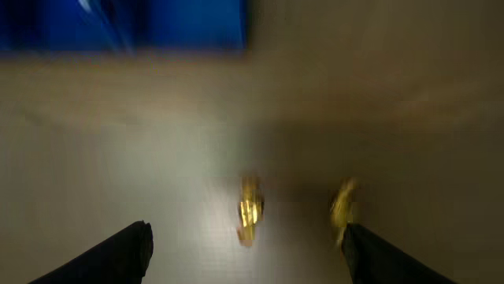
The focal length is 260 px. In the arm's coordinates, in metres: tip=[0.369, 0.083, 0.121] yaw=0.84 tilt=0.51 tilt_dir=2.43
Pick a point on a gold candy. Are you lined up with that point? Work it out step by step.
Gold candy: at (251, 207)
Where the gripper would land: (253, 180)
Error right in the picture ≈ -0.001 m
Error up in the picture ≈ -0.024 m
Picture right, in the arm's axes = (cos(yaw), sin(yaw)) = (cos(0.84), sin(0.84)) = (0.667, 0.745)
Picture up, in the arm's axes = (-sin(yaw), cos(yaw)) = (-0.745, 0.667)
Move = error right · picture right + error up · picture up = -0.001 · (0.667, 0.745) + (-0.024) · (-0.745, 0.667) = (0.017, -0.017) m
Target = tip + move = (0.369, 0.083) + (0.017, -0.017) = (0.386, 0.066) m
Length of the move = √(0.017² + (-0.017)²) = 0.024 m
Lined up (within 0.02 m)? 0.024 ≥ 0.02, so no
